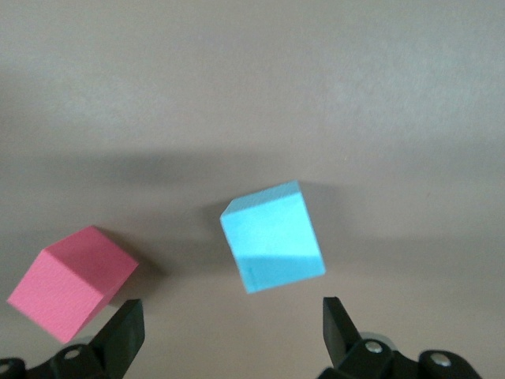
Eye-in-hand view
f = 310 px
Based on this wrist cam shot, is the light pink block @ (76, 275) left of where the TCP is now? Write 1 for yes and 0 for no.
1
How far past the fingertips, in the pointing direction, is the light-blue cube @ (267, 225)? In centimeters, please. Round it. Answer in a sentence.
The forward distance from the fingertips along the gripper's pointing direction to the light-blue cube @ (267, 225) is 5 cm.
